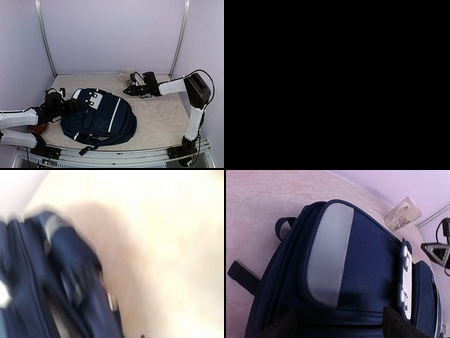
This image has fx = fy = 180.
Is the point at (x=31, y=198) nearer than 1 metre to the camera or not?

Yes.

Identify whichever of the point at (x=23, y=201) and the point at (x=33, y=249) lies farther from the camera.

point at (x=23, y=201)

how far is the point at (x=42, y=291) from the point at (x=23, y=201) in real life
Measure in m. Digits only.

0.583

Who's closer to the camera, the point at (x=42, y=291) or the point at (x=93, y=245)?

point at (x=42, y=291)

